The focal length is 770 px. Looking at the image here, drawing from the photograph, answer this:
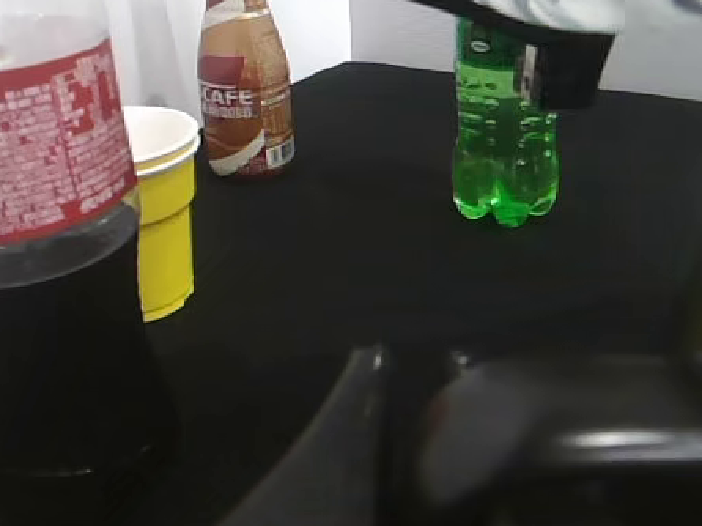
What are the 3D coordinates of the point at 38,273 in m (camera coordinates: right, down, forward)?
(-0.084, 0.002, 0.218)

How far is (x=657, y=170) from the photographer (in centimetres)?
50.9

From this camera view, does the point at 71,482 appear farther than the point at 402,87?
No

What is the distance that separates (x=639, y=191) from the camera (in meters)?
0.48

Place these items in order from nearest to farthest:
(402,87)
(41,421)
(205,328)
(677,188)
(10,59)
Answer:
(10,59)
(41,421)
(205,328)
(677,188)
(402,87)

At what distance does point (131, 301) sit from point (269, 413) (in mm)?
88

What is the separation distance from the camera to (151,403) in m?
0.27

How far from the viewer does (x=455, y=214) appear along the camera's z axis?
463 mm

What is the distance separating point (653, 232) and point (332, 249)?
0.604 ft

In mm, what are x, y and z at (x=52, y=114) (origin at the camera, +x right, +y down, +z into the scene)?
(-75, -38, 200)

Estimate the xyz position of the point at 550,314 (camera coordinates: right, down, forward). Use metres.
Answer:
(0.095, 0.024, 0.368)

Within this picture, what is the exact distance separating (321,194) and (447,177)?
0.09 metres

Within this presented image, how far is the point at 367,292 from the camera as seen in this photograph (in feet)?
1.28

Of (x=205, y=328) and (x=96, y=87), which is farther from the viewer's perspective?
(x=205, y=328)

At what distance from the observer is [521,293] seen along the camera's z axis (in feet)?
1.26

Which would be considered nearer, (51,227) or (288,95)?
(51,227)

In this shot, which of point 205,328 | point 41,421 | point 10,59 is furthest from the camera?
point 205,328

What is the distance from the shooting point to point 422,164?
53.1cm

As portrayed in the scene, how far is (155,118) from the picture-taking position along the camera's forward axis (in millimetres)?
378

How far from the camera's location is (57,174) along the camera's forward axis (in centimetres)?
20.6

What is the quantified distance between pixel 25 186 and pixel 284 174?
0.33 metres

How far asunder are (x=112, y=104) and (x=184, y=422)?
0.466 feet
